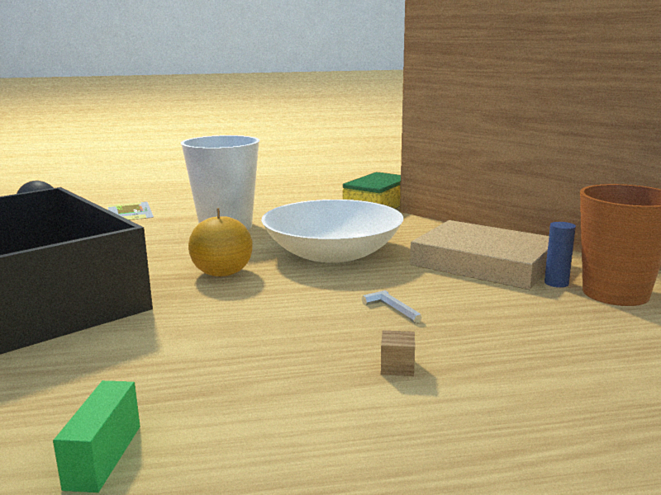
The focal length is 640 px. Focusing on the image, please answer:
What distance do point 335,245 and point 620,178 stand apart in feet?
0.963

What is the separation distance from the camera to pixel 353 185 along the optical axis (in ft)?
2.761

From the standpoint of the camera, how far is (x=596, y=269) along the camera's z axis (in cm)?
55.9

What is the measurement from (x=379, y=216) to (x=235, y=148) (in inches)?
7.08

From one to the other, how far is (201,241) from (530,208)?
14.40 inches

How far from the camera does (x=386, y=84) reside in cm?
282.5

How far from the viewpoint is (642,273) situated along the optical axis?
54.3 cm

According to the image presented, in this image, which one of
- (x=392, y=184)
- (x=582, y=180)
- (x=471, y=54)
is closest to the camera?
(x=582, y=180)

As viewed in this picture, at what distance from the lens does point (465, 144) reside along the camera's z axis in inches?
29.87

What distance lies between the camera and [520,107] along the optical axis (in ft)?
2.294

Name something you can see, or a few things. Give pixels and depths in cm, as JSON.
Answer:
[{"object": "hex key", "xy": [392, 304], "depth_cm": 55.2}, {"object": "cylinder", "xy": [559, 254], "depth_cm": 58.9}, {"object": "card", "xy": [132, 210], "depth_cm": 86.9}, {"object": "bowl", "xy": [332, 225], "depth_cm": 74.8}]

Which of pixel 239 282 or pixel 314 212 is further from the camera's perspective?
pixel 314 212

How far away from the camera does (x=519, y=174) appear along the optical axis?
720 mm

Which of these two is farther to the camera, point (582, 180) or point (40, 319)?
point (582, 180)

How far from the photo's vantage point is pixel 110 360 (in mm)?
474

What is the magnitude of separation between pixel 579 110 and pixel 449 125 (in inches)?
6.26

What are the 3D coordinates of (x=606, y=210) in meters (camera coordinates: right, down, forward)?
(0.228, -0.030, 0.532)

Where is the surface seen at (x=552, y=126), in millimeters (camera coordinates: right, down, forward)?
(235, -128, 680)
